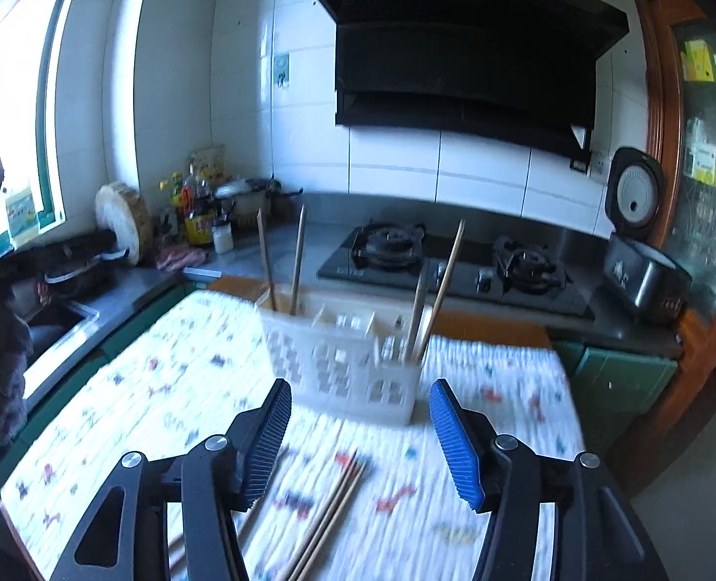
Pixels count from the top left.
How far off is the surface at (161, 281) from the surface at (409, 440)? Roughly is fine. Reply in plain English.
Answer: Approximately 792 mm.
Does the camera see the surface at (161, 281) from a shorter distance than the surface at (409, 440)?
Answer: No
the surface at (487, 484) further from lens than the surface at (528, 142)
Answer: No
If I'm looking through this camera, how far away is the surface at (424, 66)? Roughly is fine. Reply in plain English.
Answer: The depth is 759 mm.
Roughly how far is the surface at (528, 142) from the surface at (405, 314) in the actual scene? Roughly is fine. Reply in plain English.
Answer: Around 873 mm.
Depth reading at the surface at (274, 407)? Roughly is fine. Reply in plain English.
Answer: The depth is 95 mm.
